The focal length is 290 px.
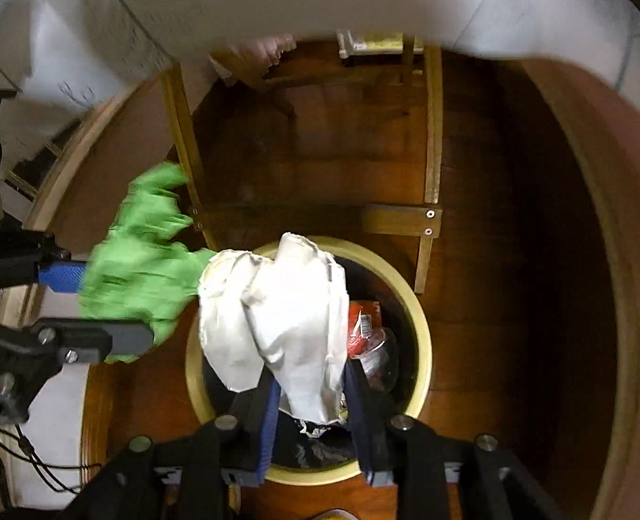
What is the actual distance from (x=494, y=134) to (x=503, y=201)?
23.4 centimetres

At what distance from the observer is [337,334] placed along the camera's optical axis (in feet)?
0.333

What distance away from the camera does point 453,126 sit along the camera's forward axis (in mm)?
638

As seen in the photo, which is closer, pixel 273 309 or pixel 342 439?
pixel 273 309

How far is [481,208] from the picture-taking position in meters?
0.524

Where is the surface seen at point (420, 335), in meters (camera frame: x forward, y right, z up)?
(0.230, 0.087, -0.063)

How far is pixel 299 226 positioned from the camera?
435 mm

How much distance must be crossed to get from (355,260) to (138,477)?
255mm

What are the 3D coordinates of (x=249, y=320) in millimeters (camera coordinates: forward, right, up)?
(97, -24, -21)

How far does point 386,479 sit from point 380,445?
10 millimetres

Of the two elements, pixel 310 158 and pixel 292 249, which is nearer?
pixel 292 249

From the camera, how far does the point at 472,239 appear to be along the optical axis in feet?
1.644

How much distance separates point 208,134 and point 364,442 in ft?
3.296

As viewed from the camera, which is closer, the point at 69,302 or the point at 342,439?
the point at 342,439

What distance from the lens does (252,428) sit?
7.2 cm

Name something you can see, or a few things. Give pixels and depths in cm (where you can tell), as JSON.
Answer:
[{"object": "crumpled white paper", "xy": [295, 317], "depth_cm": 9.8}, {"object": "green paper", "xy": [140, 265]}]

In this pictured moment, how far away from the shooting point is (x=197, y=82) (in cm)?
78.7

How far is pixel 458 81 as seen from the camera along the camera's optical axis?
725mm
